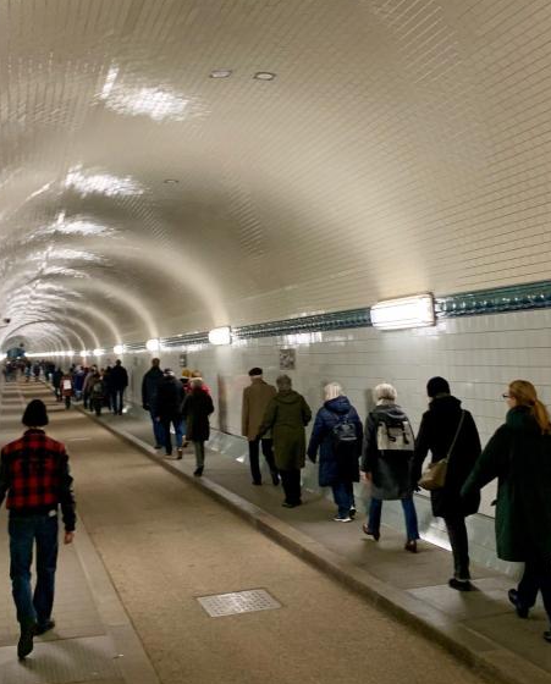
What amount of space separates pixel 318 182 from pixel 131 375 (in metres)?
20.1

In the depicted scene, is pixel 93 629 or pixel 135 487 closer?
pixel 93 629

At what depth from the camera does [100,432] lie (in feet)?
70.9

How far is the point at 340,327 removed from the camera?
1017cm

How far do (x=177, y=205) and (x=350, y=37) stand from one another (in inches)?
241

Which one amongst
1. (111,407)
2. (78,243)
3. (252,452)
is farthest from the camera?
(111,407)

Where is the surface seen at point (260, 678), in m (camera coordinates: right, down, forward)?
(-0.09, 2.06, 5.21)

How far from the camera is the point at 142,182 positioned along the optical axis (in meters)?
10.5

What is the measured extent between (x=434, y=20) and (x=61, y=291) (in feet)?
69.6

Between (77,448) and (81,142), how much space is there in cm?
1094

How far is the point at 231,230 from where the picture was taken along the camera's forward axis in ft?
38.6

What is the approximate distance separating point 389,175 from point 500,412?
7.68ft

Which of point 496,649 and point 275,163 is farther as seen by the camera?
point 275,163

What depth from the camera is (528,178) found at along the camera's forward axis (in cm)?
601

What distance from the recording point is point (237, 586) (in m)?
7.19

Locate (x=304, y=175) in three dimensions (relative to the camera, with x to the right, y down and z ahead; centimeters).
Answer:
(31, -175, 862)

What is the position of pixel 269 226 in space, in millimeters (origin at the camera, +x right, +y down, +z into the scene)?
(-78, -1486, 10617)

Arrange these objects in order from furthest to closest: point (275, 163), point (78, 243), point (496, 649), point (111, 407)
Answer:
point (111, 407) → point (78, 243) → point (275, 163) → point (496, 649)

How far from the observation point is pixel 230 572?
7680 mm

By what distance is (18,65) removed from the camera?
195 inches

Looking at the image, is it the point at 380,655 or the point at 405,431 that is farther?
the point at 405,431

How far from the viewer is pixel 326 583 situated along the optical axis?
7.20m

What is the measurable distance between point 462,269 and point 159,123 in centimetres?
324
